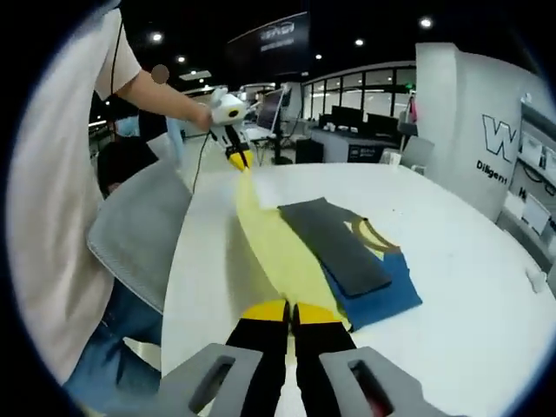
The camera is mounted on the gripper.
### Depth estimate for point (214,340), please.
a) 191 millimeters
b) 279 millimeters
a

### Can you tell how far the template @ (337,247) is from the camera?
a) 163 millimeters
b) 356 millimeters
b

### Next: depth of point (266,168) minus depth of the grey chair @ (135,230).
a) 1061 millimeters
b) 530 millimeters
b

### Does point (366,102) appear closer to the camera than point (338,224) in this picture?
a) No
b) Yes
a

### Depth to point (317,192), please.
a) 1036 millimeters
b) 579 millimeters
b

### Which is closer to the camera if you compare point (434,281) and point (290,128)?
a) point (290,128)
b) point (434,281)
b

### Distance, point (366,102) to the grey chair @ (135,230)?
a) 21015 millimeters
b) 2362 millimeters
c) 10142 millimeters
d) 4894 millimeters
d

